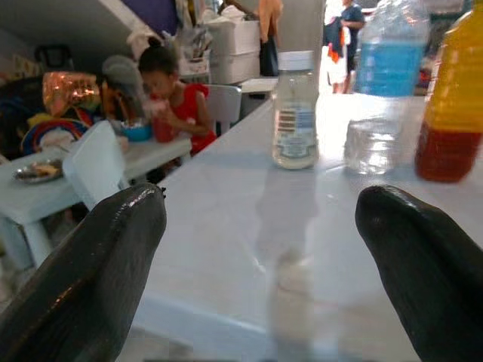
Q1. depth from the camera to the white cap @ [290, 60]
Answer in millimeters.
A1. 340 mm

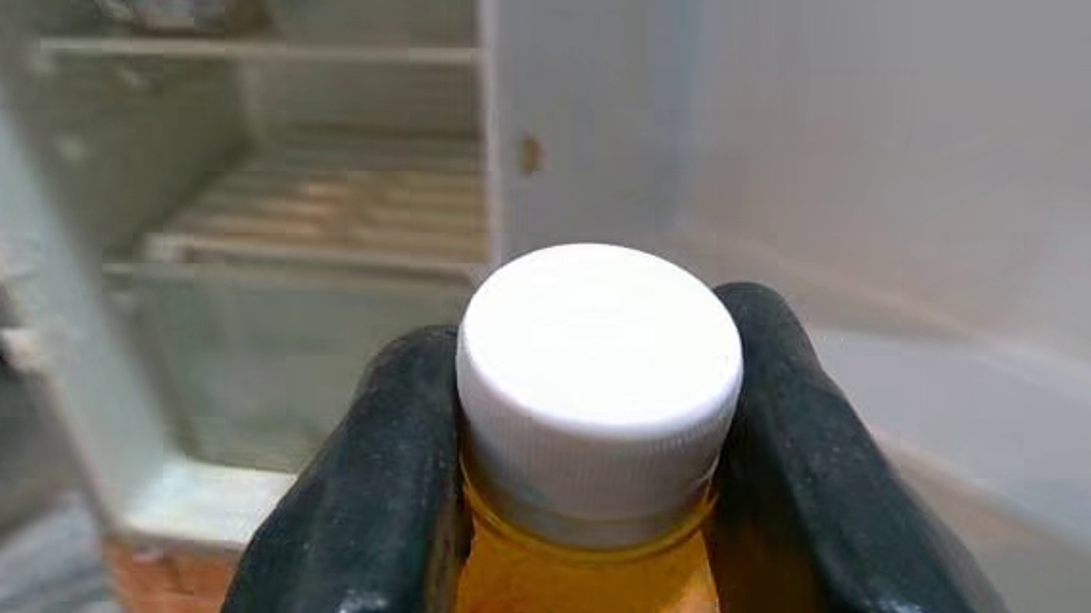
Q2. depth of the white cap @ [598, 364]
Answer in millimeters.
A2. 73 mm

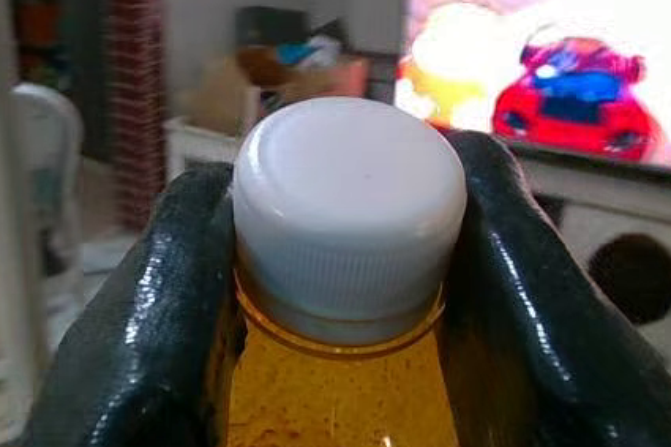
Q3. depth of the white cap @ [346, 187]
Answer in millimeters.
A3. 72 mm

